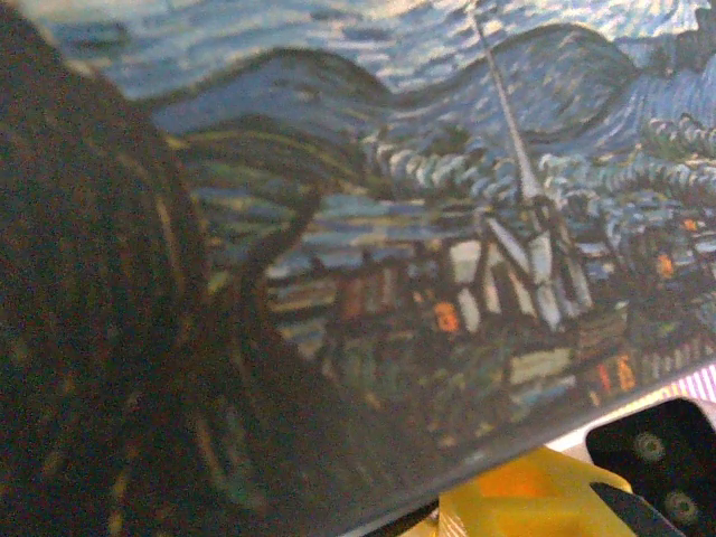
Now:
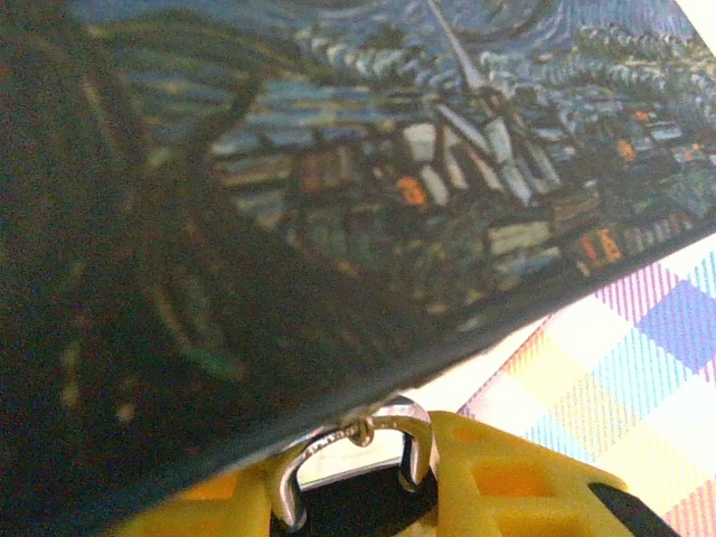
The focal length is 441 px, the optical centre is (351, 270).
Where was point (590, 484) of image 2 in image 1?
on the gripper
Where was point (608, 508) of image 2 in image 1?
on the gripper
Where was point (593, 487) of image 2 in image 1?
on the gripper
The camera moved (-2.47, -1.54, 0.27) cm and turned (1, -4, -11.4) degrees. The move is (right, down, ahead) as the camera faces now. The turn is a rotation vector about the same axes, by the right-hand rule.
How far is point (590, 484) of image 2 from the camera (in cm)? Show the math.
In image 1: it moves with the camera, so can't triangulate
Estimated depth ≈ 6.1 cm
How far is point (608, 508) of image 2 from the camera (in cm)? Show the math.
In image 1: it moves with the camera, so can't triangulate
Estimated depth ≈ 5.6 cm
